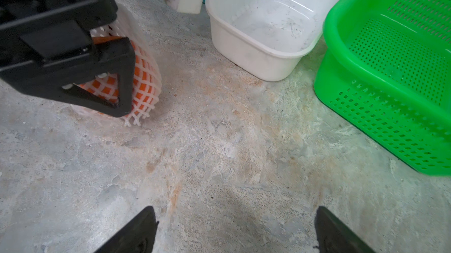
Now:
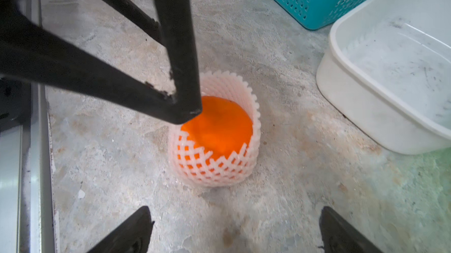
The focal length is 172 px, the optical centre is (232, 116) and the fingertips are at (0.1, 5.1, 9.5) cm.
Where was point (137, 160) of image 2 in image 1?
[55, 133]
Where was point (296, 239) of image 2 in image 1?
[204, 152]
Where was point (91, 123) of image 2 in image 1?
out of view
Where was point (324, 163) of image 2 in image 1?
[222, 99]
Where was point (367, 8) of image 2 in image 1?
out of view
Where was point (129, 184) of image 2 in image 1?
[50, 153]
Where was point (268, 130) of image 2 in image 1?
[178, 86]
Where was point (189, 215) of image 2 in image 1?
[115, 160]
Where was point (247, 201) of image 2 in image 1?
[164, 138]
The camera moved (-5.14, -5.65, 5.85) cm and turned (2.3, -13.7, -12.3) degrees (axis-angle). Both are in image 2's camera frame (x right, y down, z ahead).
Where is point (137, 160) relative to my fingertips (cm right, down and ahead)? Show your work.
Same point in image 1: (55, 133)
Lens distortion: small
With the camera's turn undone = (55, 133) rotated by (-2.3, 13.7, 12.3) degrees = (123, 109)
Disparity in y = 109 - 160 = -51 px
Pixels from centre = 109 - 116 = -7 px
Depth = (focal length × move down - pixels from centre × move ahead) / disparity = (172 × (-5.65) - (-7) × 5.85) / (-51) = (-971.8 - (-40.95)) / (-51) = -930.85 / (-51) = 18.3 cm
Right of the camera ≈ -10.2 cm
Down from the camera ≈ 4.4 cm
Offset = (right, down, depth) - fingertips = (-10.2, 4.4, 18.3) - (0.1, 5.1, 9.5) = (-10.3, -0.7, 8.8) cm
Between the fingers? no
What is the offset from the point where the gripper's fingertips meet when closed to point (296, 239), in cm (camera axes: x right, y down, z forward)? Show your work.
Same point in image 1: (204, 152)
Lens distortion: small
With the camera's turn undone = (204, 152) rotated by (-2.3, 13.7, 12.3) degrees = (237, 156)
Disparity in y = 156 - 239 = -83 px
Pixels from centre = 156 - 116 = 40 px
Depth = (focal length × move down - pixels from centre × move ahead) / disparity = (172 × (-5.65) - 40 × 5.85) / (-83) = (-971.8 - 234) / (-83) = -1205.8 / (-83) = 14.5 cm
Right of the camera ≈ 5.5 cm
Down from the camera ≈ 9.7 cm
Offset = (right, down, depth) - fingertips = (5.5, 9.7, 14.5) - (0.1, 5.1, 9.5) = (5.4, 4.6, 5.0) cm
Between the fingers? no
